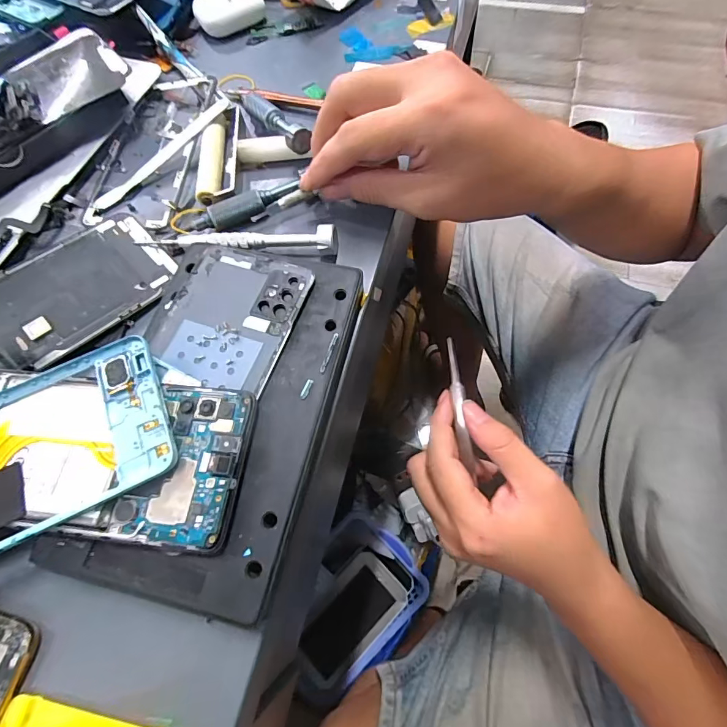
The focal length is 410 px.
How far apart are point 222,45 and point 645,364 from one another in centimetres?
46.1

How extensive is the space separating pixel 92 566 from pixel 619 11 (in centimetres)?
215.6

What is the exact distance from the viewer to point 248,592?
0.18 meters

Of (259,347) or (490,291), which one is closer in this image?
(259,347)

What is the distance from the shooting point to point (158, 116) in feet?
1.05

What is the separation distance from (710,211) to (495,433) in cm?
23.8

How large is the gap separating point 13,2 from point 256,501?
0.48m

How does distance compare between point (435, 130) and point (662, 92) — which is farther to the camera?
point (662, 92)

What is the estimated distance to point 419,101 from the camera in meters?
0.19

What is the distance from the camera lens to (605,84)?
1262 mm

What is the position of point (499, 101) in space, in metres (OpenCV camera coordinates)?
(0.069, -0.132, 0.195)

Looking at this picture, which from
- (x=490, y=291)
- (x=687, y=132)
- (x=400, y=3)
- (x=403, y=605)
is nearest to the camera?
(x=400, y=3)

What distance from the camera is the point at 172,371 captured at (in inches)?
8.65

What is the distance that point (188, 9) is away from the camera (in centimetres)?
35.8

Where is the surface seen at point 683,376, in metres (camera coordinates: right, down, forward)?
(0.255, 0.010, 0.315)

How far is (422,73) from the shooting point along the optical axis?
19.6 centimetres

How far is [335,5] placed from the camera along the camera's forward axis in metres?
0.35

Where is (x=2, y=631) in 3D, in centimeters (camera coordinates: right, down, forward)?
(-15.9, 11.7, 19.7)

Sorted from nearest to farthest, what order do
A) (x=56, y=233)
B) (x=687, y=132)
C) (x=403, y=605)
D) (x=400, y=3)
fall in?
(x=56, y=233), (x=400, y=3), (x=403, y=605), (x=687, y=132)

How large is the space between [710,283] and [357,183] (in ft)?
0.87

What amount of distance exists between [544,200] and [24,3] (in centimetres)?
46.3

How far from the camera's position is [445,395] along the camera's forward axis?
28.8 centimetres

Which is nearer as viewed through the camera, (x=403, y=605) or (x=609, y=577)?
(x=609, y=577)
